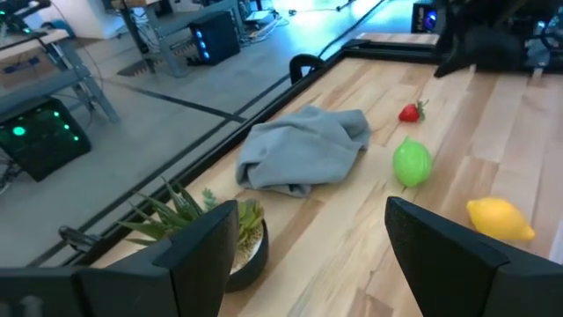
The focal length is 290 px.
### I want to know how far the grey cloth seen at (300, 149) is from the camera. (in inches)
16.7 inches

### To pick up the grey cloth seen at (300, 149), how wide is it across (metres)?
0.182 metres

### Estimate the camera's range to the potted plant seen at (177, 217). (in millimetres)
286 millimetres

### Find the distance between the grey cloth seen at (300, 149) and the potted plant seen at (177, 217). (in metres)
0.205 metres

